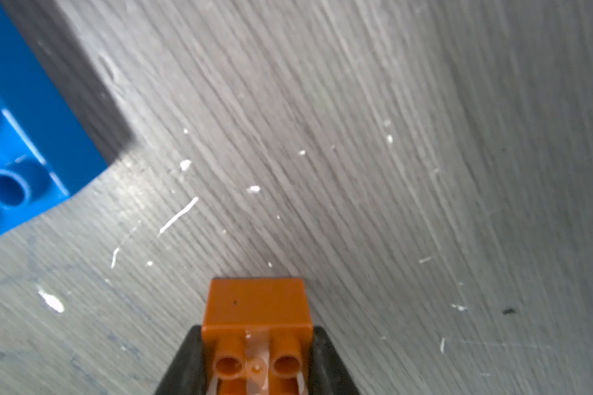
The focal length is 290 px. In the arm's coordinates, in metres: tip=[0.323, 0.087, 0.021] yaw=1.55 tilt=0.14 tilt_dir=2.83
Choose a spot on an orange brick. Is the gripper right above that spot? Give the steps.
Orange brick: pixel (257, 301)
Spot straight below the gripper: (270, 340)
Error right in the image ≈ -0.004 m
Error up in the image ≈ 0.016 m
Image right, in the arm's axes = (cos(yaw), sin(yaw)) = (cos(1.55), sin(1.55)) = (0.021, 1.000)
Image up, in the arm's axes = (-sin(yaw), cos(yaw)) = (-1.000, 0.021)
Move = error right · image right + error up · image up = -0.004 · (0.021, 1.000) + 0.016 · (-1.000, 0.021) = (-0.016, -0.004) m
New position = tip + move = (0.323, 0.087) + (-0.016, -0.004) = (0.307, 0.083) m
Distance to move = √((-0.016)² + (-0.004)²) = 0.016 m
Lined up (within 0.02 m)? 0.016 < 0.02, so yes
